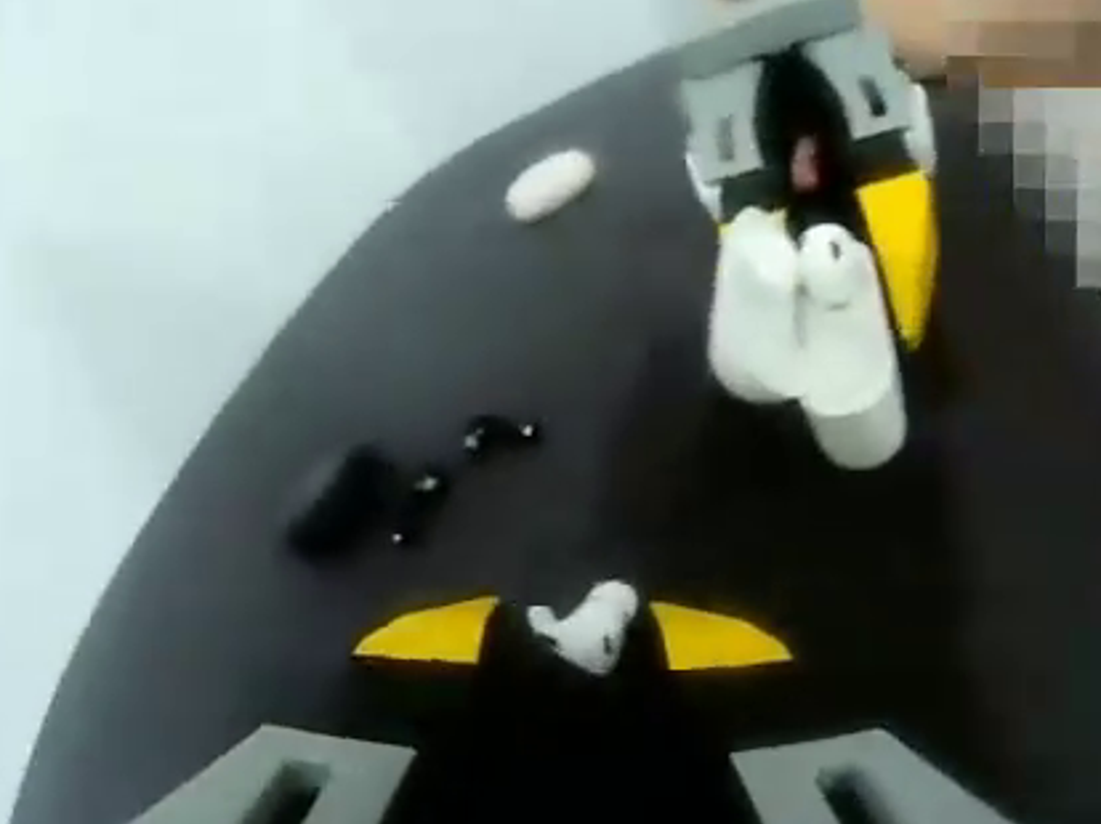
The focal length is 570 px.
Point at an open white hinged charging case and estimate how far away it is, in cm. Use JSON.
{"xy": [804, 330], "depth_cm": 12.6}
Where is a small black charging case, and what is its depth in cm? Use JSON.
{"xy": [339, 498], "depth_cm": 21.9}
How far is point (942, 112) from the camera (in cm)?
21.4
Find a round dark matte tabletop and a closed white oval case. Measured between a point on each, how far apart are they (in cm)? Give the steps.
Round dark matte tabletop: pixel (240, 570), depth ≈ 25.0 cm
Closed white oval case: pixel (551, 184), depth ≈ 36.2 cm
Gap across the image ≈ 28.3 cm
Depth gap = 36.2 - 25.0 = 11.2 cm
Straight-line distance = √(gap across the image² + depth gap²) = √(28.3² + 11.2²) = 30.4 cm
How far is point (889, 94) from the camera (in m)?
0.155
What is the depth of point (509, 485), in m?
0.190
